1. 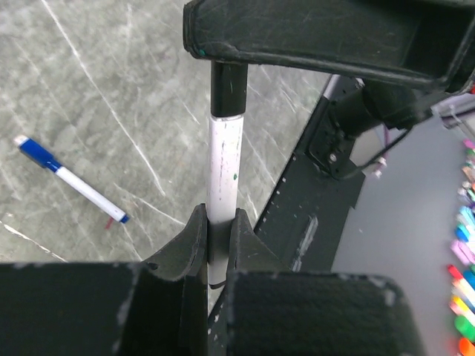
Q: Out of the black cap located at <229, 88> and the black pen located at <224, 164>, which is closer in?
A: the black cap
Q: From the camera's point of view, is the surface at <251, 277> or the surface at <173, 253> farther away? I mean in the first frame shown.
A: the surface at <173, 253>
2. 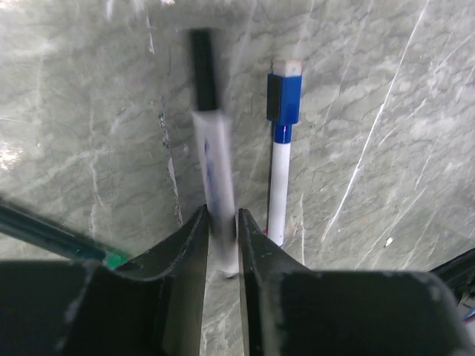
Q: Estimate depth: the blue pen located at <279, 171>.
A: 6.1 inches
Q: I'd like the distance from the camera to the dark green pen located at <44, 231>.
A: 4.7 inches
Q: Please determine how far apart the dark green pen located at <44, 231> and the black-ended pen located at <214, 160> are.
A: 3.0 inches
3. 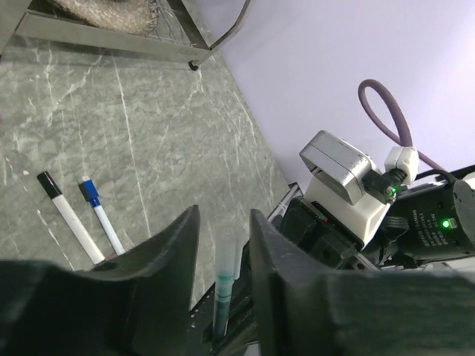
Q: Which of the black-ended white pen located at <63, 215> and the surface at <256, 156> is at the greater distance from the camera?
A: the surface at <256, 156>
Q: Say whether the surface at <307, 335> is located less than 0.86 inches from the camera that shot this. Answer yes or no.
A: no
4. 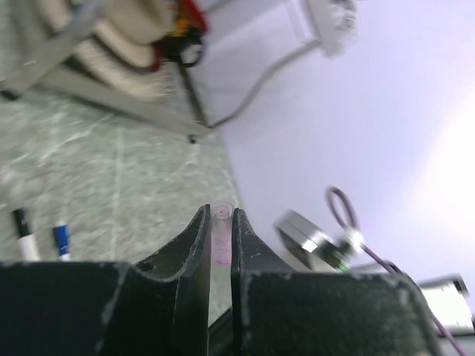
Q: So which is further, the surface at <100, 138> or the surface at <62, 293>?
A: the surface at <100, 138>
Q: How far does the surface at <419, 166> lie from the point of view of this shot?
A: 27.3 inches
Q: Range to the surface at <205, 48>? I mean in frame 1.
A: 3.1 inches
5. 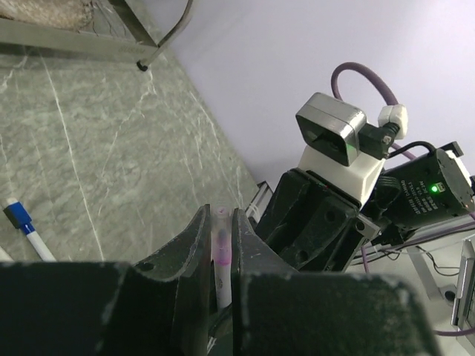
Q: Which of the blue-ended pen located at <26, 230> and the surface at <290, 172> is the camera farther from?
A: the blue-ended pen located at <26, 230>
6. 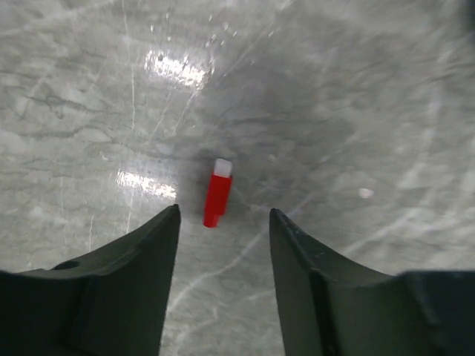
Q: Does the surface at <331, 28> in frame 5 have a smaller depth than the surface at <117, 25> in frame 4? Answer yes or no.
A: no
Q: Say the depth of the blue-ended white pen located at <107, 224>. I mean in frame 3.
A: 13.7 inches
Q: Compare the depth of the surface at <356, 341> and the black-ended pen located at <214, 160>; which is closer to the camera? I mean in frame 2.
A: the surface at <356, 341>
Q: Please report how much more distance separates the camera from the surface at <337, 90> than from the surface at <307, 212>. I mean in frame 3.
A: 20.4 inches
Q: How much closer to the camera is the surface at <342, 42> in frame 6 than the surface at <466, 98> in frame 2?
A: 2.3 inches
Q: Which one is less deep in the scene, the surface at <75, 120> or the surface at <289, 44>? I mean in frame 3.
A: the surface at <75, 120>
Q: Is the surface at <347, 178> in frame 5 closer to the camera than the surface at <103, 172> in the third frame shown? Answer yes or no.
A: yes
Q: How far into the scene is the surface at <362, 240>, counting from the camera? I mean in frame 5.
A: 7.9 inches
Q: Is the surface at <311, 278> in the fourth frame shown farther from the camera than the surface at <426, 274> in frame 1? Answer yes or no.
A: no
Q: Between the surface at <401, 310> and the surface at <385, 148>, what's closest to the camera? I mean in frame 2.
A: the surface at <401, 310>
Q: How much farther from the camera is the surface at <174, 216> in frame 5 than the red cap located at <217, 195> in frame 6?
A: 12.3 inches
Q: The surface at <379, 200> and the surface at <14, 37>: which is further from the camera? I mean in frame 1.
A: the surface at <379, 200>
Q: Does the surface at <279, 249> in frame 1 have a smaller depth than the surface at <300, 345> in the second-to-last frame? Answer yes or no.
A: no
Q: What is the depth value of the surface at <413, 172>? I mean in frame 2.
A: 8.8 inches
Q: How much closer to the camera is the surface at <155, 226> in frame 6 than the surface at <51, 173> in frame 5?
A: 9.0 inches
